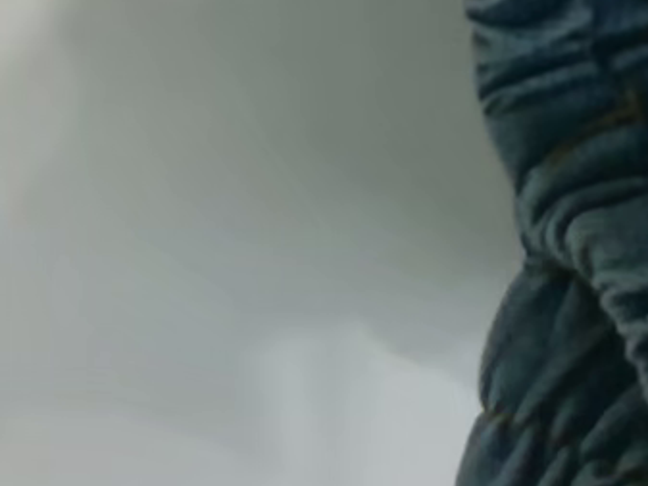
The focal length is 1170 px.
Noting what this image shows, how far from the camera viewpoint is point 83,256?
0.222m

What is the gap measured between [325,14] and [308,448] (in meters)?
0.089

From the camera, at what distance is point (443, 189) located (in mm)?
229

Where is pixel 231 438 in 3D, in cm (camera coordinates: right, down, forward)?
(-1.9, 4.0, 23.9)

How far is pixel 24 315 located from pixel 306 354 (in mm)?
55

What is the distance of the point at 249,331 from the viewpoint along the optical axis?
0.233 m

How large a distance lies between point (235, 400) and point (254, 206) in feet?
0.133

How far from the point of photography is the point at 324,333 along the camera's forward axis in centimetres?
23.6

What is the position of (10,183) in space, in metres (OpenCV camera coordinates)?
(-0.056, -0.011, 0.215)

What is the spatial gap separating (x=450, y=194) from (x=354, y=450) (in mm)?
58

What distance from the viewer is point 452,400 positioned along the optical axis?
24.2 centimetres

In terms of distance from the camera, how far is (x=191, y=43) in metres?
0.213

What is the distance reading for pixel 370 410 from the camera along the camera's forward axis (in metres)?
0.243

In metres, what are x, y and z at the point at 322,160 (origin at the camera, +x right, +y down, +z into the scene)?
(0.000, -0.016, 0.225)

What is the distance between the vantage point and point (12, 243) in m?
0.218

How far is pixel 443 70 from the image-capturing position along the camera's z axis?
0.727ft

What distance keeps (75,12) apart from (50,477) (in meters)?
0.090
